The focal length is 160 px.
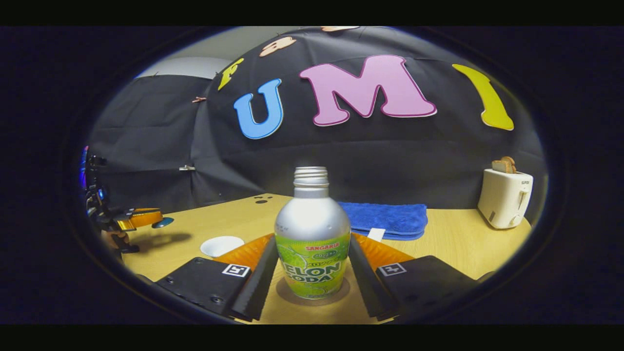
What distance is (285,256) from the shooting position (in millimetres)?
110

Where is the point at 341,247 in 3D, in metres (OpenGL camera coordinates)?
(0.022, -0.059, -0.108)

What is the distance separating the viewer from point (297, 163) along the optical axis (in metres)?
0.56

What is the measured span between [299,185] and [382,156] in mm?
372

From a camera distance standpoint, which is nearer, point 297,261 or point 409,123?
point 297,261

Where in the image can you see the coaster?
(336, 294)

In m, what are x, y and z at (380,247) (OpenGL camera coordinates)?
(0.055, -0.063, -0.107)

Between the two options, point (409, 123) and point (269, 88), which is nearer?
point (409, 123)

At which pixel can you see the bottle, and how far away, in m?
(312,243), 0.099 m

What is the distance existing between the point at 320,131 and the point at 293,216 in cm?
42.7

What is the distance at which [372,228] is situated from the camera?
319 millimetres

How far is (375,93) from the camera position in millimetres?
353

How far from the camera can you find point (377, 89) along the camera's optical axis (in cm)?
34.6

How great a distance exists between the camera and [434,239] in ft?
0.77

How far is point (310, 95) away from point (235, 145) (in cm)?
46.1

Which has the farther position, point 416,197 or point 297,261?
point 416,197

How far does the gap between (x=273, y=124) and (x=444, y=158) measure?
602 millimetres

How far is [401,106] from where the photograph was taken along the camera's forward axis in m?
0.33

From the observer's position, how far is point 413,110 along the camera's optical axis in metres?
0.32
